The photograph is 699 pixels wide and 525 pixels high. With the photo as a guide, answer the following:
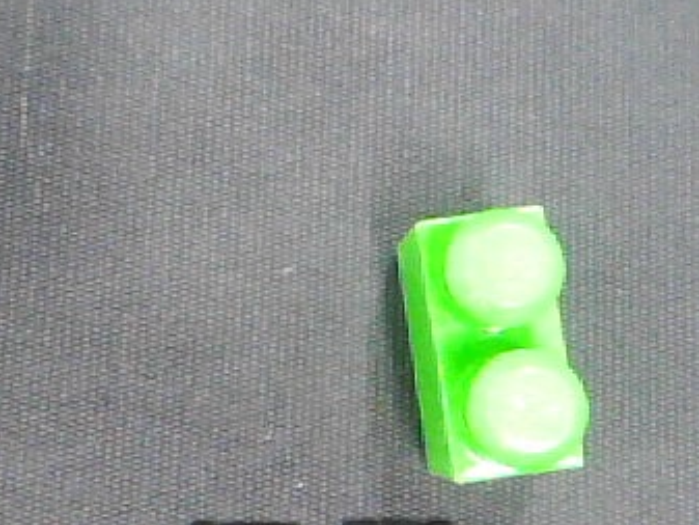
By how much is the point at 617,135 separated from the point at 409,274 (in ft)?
0.251

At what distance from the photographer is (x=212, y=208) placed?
0.272 m

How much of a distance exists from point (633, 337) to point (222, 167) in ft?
0.396

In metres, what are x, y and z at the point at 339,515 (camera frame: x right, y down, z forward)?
(-0.003, 0.066, 0.264)

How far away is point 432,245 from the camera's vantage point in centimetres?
24.3

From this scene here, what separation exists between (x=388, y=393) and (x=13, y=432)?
0.098 meters

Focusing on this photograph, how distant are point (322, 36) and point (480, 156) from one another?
0.178 feet

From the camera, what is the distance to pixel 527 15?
0.955ft

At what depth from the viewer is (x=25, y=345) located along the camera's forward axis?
260mm

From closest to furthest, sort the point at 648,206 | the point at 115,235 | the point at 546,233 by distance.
the point at 546,233 < the point at 115,235 < the point at 648,206

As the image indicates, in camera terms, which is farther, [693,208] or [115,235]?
[693,208]

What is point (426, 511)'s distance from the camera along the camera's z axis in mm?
266

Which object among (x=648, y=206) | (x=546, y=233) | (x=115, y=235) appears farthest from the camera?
(x=648, y=206)

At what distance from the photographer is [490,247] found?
0.226 m

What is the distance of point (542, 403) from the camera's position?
0.723 feet

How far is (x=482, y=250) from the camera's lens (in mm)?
226

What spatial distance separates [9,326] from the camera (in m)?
0.261

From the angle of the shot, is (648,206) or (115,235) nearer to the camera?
(115,235)

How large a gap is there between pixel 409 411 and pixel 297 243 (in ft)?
0.176

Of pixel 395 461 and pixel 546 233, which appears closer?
pixel 546 233

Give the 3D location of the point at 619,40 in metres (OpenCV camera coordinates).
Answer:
(0.075, -0.062, 0.294)

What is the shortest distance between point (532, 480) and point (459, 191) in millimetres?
80

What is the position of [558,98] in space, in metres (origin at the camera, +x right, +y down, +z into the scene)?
(0.058, -0.045, 0.289)
